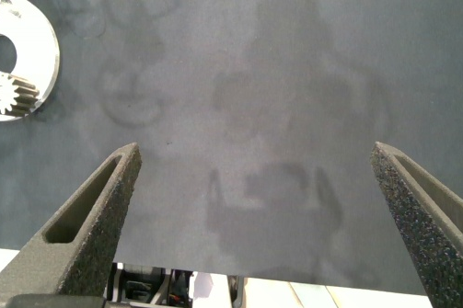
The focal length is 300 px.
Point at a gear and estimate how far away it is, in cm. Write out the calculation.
Pixel: (16, 92)
Edges: (10, 114), (15, 76)
Span in pixels = sqrt((15 - 10)^2 + (114 - 76)^2) = 38 px
Real span ≈ 4.0 cm
Distance = focal length * real span / span in pixels = 300 * 4.0 / 38 = 31.6 cm
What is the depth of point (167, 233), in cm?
31.2
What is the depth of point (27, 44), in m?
0.32
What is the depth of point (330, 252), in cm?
29.4
